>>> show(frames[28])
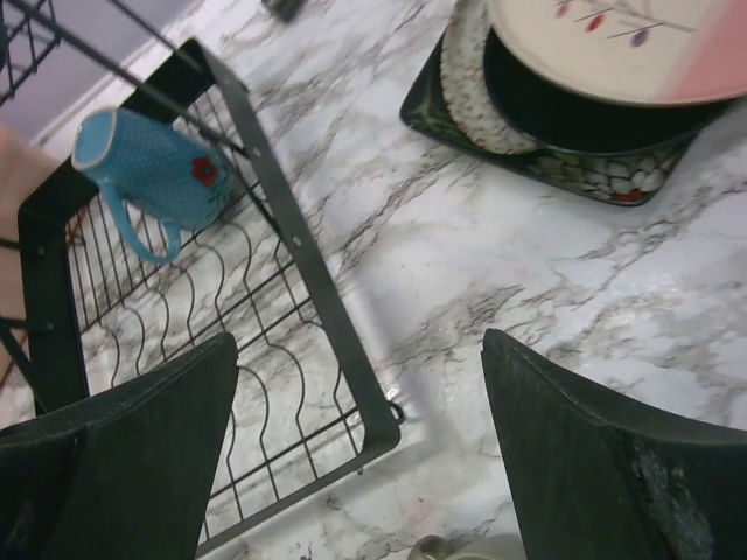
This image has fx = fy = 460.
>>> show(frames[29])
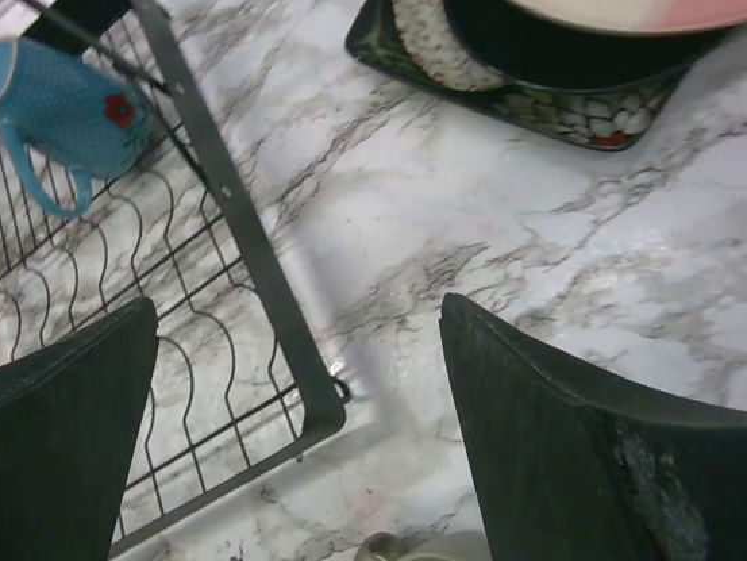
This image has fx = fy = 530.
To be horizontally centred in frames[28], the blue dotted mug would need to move right.
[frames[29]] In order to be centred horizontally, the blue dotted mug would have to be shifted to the right.
